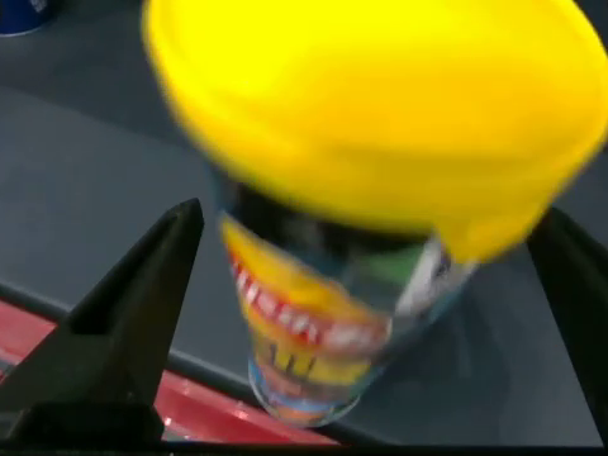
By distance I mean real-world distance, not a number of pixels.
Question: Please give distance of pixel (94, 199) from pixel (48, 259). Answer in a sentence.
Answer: Between pixel (94, 199) and pixel (48, 259), the distance is 2 inches.

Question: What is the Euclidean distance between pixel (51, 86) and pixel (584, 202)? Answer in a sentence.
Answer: The distance of pixel (51, 86) from pixel (584, 202) is about 17 inches.

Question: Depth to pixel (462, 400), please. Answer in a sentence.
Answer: The picture puts pixel (462, 400) at a depth of 9 inches.

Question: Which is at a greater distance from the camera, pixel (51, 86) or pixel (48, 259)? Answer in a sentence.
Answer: Between pixel (51, 86) and pixel (48, 259), the more distant from the lens is pixel (51, 86).

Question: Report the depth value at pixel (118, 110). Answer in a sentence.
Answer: The picture puts pixel (118, 110) at a depth of 13 inches.

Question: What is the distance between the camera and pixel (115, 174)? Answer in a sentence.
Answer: Along the camera's viewing axis, pixel (115, 174) is 12 inches out.

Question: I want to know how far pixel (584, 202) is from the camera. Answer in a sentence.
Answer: From where the picture was taken, pixel (584, 202) is about 13 inches away.

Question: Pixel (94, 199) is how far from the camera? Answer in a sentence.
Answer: From the lens, pixel (94, 199) is about 12 inches away.

